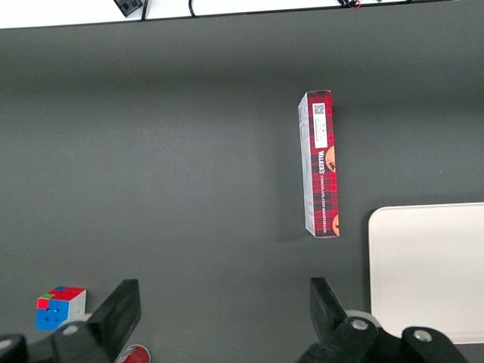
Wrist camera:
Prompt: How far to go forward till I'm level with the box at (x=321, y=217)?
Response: about 30.4 cm

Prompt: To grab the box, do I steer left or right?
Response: right

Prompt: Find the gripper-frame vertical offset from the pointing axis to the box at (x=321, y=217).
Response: 5.0 cm down

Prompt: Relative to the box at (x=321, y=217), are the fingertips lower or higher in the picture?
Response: lower

